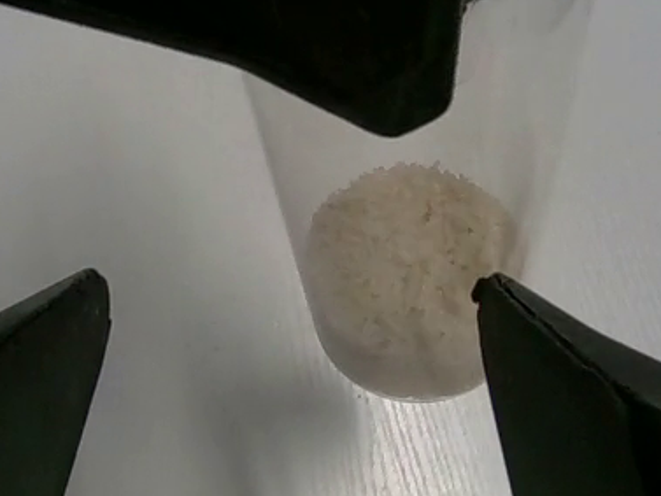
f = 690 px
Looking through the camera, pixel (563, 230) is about 37.5 cm away.
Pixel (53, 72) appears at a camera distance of 38.0 cm.
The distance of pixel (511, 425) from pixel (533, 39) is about 35.1 cm.
